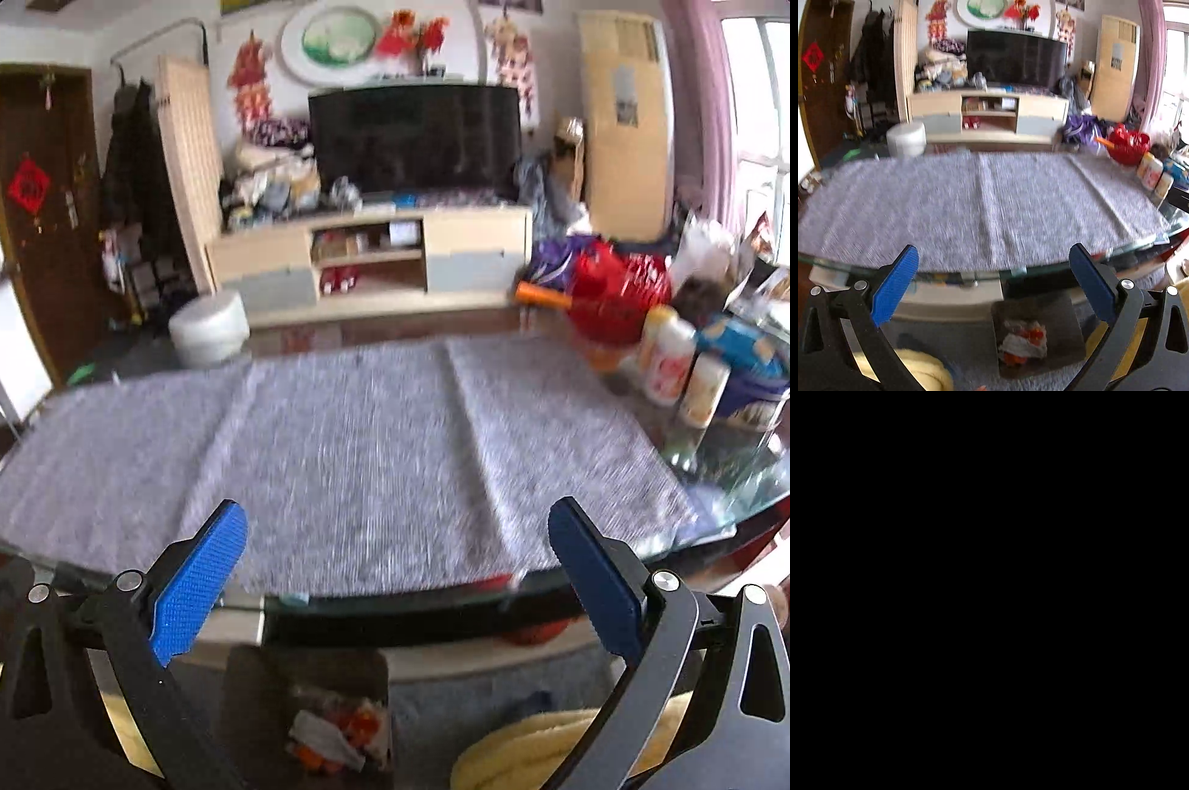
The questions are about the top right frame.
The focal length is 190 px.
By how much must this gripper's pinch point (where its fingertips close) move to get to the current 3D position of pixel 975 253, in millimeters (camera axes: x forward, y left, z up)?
(164, 31, -61)

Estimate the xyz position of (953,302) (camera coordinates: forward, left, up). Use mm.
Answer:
(363, 93, -244)

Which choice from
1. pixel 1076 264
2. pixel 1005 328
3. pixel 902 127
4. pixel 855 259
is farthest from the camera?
pixel 902 127

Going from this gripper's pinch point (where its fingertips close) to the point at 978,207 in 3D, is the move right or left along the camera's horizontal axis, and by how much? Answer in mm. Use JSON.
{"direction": "left", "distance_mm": 33}

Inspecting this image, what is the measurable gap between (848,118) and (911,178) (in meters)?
2.13

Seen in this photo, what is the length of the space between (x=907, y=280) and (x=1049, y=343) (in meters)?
0.55

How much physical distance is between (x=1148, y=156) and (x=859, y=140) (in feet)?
8.20

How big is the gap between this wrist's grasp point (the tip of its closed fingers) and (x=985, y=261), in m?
0.17

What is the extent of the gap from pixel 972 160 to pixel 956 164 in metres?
0.05

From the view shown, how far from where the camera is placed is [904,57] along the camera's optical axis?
1123 millimetres

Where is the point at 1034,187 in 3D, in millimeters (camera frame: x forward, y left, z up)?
(453, -103, 21)

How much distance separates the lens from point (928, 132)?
156.9cm

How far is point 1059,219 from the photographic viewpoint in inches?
14.38

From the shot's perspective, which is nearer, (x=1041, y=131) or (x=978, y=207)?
(x=978, y=207)

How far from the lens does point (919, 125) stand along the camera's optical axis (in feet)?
4.41

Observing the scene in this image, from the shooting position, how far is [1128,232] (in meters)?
0.33

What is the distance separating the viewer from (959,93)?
1416mm

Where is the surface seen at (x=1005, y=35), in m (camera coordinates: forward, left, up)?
(1.378, -0.111, 1.638)

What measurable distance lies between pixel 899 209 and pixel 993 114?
1478 millimetres

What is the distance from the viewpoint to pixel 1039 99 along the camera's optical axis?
57.82 inches

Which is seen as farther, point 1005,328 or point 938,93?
point 938,93

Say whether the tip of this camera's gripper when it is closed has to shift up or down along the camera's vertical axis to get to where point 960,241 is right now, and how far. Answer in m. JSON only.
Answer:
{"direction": "down", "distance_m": 0.046}

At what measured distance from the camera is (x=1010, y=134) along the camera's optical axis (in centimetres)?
167.0

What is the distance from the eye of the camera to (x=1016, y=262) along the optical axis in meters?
0.28

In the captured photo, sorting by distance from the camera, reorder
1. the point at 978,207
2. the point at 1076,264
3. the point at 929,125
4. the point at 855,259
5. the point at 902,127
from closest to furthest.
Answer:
the point at 1076,264 < the point at 855,259 < the point at 978,207 < the point at 902,127 < the point at 929,125

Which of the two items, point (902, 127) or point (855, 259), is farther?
point (902, 127)

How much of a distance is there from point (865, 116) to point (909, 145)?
1143mm
